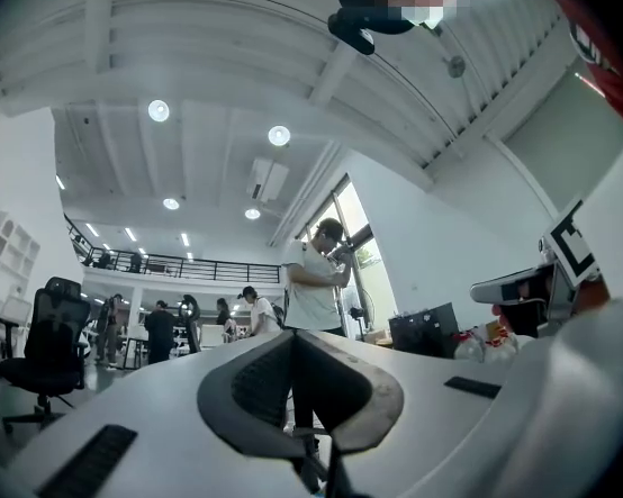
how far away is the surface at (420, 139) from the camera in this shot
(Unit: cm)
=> 184.6 cm
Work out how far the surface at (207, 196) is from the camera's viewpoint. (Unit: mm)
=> 5777 mm
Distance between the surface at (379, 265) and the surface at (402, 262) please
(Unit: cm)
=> 93.4 cm
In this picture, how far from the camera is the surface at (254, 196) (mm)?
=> 4968 mm
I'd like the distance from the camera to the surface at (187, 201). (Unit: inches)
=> 228.8 in
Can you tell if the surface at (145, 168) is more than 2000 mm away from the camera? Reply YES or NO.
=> YES
